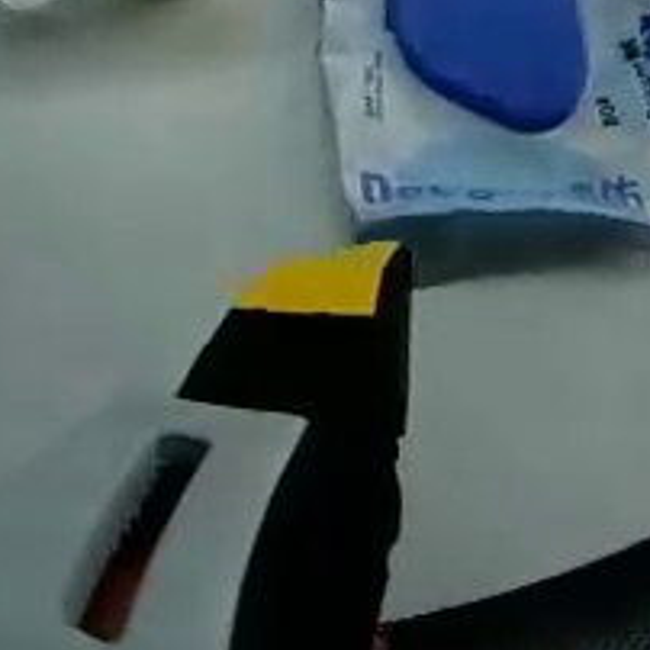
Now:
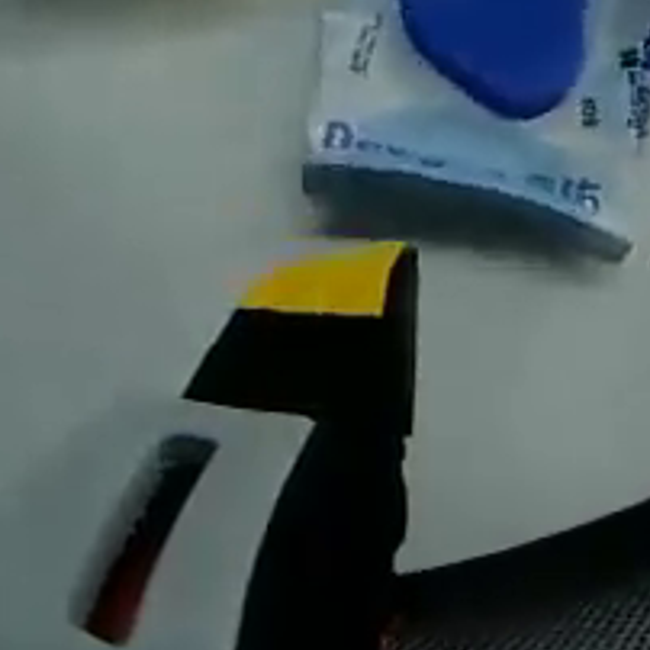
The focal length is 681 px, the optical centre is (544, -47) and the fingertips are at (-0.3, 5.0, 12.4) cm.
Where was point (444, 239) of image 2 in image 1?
[448, 260]
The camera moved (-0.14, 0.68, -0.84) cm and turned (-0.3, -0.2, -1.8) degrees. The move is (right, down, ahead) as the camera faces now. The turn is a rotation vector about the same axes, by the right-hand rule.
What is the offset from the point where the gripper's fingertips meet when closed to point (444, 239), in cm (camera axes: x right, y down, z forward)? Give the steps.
In image 1: (448, 260)
Lens distortion: too large to triangulate
Depth ≈ 20.0 cm
Right of the camera ≈ -3.1 cm
Down from the camera ≈ 9.0 cm
From the fingertips = (right, down, depth) − fingertips = (-3.1, 9.0, 20.0) − (-0.3, 5.0, 12.4) = (-2.8, 4.0, 7.6) cm
Would closing now pinch that exact spot? no
